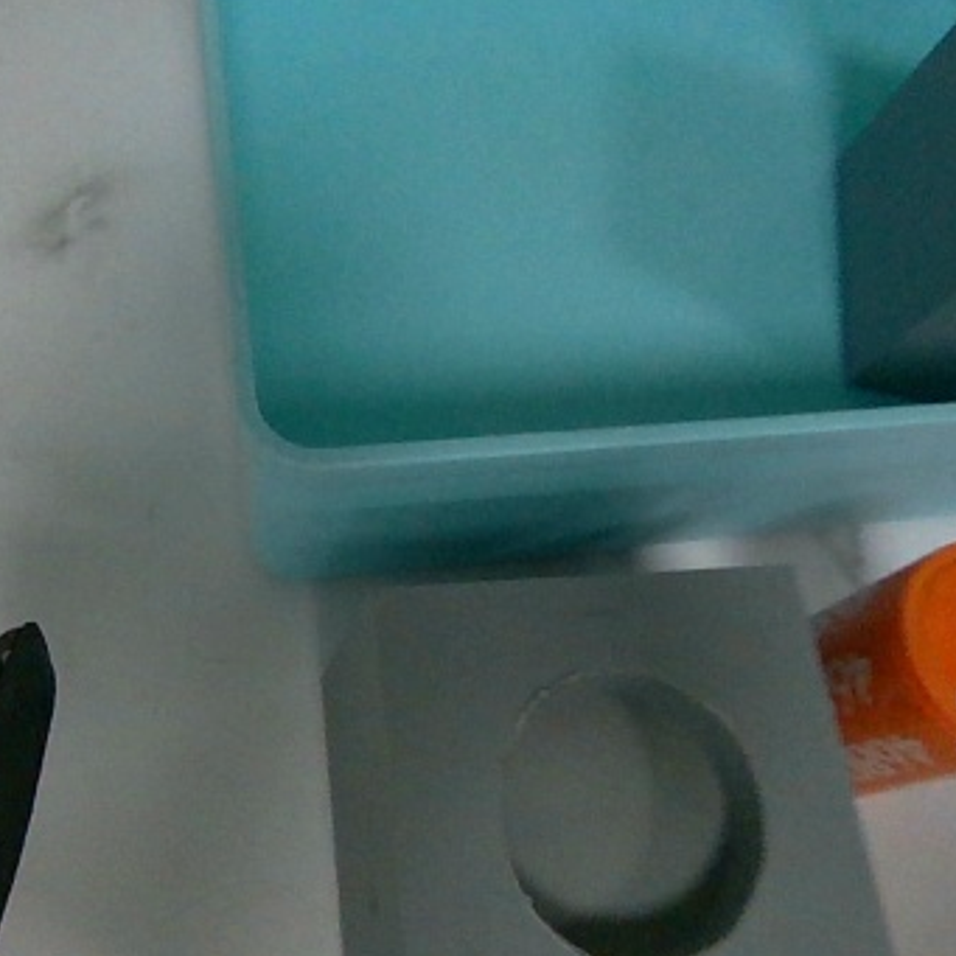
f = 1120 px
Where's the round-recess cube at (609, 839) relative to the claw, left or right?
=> Should be right.
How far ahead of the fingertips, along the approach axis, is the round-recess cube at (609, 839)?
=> I'd say 5.6 cm.
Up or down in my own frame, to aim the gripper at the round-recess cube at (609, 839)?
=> It's down.
